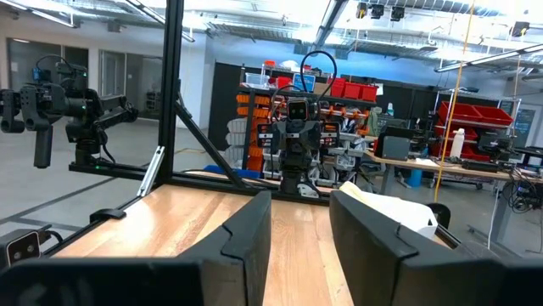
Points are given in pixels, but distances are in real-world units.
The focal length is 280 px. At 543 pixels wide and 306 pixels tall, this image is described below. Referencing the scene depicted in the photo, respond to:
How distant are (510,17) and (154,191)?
509.2 cm

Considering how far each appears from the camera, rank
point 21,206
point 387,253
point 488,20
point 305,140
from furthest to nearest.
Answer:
point 488,20 → point 21,206 → point 305,140 → point 387,253

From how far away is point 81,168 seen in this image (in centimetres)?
78.2

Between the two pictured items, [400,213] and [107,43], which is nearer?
[400,213]

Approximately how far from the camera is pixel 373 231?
0.229 ft

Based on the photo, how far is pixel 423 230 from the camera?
1.639 ft

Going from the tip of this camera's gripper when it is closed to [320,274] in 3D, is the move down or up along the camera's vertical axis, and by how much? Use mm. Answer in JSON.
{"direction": "down", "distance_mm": 178}

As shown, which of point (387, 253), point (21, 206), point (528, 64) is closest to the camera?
point (387, 253)

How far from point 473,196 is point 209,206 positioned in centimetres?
494.5

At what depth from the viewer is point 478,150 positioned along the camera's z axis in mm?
3249

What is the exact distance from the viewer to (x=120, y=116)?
828 mm

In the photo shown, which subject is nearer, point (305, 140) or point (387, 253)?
point (387, 253)

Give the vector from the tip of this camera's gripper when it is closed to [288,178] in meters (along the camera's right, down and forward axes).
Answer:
(0.032, 0.050, 0.662)

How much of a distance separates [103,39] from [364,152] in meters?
5.232

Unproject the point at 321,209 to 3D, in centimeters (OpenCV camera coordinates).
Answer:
(12.9, 14.7, 73.5)

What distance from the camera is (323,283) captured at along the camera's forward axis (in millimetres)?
426

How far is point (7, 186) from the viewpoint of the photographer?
271.8cm

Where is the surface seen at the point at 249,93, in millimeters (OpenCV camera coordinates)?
(-226, -599, 2703)

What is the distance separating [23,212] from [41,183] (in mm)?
783

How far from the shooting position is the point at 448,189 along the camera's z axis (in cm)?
449.6

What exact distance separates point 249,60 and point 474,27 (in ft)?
12.056

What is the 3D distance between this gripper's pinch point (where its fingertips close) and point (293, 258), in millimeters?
412

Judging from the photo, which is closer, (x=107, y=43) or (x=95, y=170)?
(x=95, y=170)

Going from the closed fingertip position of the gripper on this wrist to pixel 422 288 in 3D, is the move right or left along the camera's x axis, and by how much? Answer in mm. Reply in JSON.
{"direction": "right", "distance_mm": 17}

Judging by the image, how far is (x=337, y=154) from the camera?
2.329 metres

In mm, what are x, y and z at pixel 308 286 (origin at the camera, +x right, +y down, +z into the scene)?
(54, 200, 414)

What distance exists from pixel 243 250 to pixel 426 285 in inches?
1.42
